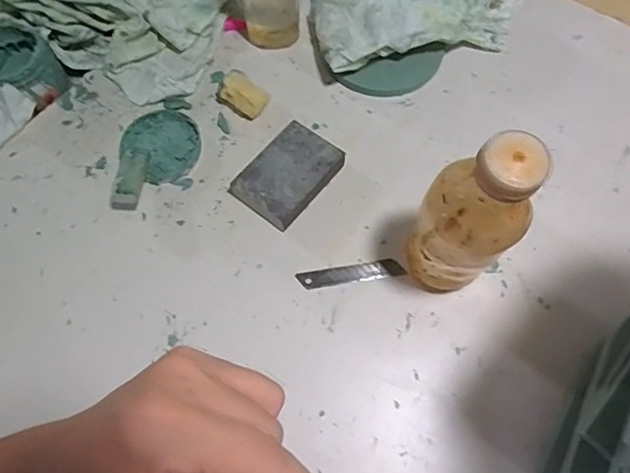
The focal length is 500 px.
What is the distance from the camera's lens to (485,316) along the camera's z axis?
1.514 feet

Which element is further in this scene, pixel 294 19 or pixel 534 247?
pixel 294 19

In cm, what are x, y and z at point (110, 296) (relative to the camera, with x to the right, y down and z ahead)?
(-19.1, 5.6, 46.9)

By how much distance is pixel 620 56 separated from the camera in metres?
0.57

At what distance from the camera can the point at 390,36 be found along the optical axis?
509 millimetres

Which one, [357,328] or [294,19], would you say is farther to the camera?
[294,19]

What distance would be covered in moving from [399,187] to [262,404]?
1.100 ft

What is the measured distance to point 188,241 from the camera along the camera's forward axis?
1.636 ft

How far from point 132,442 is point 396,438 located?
0.986ft

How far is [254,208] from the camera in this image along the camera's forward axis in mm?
485

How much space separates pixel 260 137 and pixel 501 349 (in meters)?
0.32

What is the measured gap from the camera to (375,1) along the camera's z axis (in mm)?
524

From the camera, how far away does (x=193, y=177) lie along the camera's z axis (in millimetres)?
521

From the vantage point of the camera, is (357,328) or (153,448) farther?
(357,328)

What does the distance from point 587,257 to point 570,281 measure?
1.22 inches

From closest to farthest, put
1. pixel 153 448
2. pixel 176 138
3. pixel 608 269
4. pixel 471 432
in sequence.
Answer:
pixel 153 448, pixel 471 432, pixel 608 269, pixel 176 138

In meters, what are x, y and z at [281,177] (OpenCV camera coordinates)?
(-0.033, -0.059, 0.492)

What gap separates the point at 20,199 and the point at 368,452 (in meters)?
0.42

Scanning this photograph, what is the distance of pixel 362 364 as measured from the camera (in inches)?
17.66

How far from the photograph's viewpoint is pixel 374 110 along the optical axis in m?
0.55

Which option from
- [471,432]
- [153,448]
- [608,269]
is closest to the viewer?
[153,448]

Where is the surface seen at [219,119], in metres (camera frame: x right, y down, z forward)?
(-0.105, -0.128, 0.544)

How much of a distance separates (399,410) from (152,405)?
0.978ft
